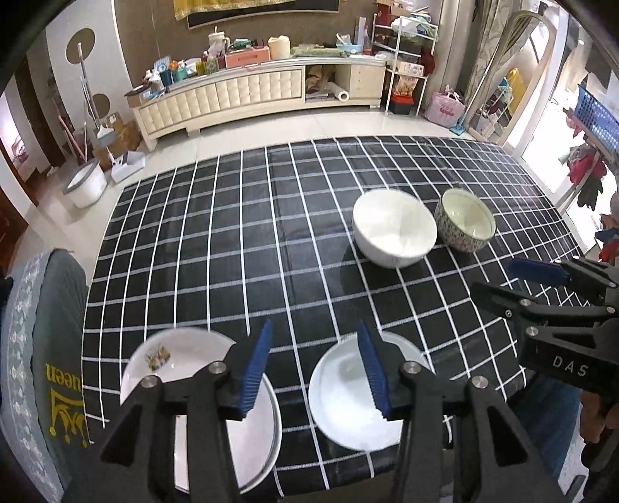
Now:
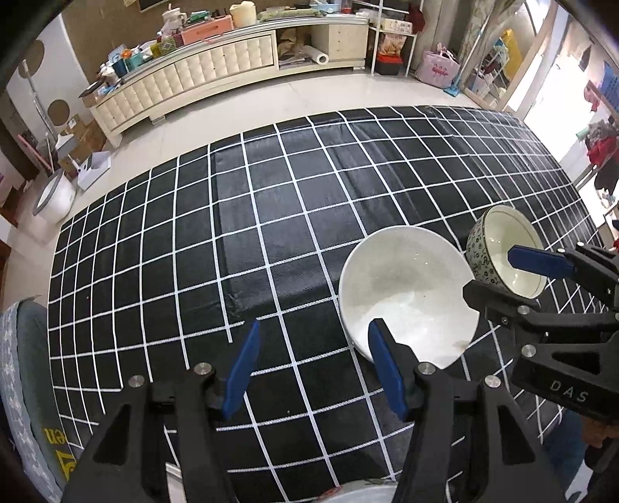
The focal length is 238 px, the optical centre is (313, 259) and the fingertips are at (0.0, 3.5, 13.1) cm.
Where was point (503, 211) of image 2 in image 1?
[466, 196]
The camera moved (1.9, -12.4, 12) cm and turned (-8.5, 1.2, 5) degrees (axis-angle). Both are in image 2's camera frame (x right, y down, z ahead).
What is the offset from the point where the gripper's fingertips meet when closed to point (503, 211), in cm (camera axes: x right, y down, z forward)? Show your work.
Same point in image 1: (466, 196)
Lens distortion: too large to triangulate
Depth by eye ≈ 19.0 cm
Right of the camera ≈ 20.5 cm
Down from the camera ≈ -5.1 cm
From the fingertips = (right, down, depth) − fingertips = (20.5, -5.1, 19.0) − (0.0, 3.5, 13.1) = (20.5, -8.6, 5.9) cm
Between the fingers? no
